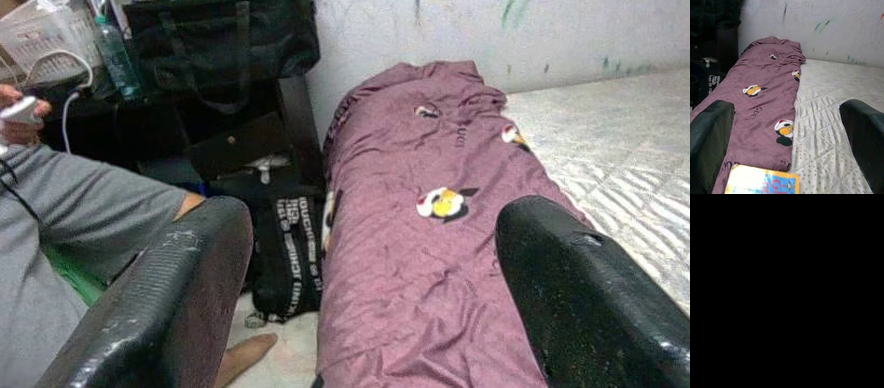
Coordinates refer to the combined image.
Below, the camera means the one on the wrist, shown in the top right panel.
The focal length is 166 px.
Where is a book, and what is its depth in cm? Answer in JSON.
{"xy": [762, 181], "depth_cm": 42.5}
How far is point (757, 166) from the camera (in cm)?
45.3
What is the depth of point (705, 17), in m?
1.003
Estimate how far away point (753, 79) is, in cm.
94.8
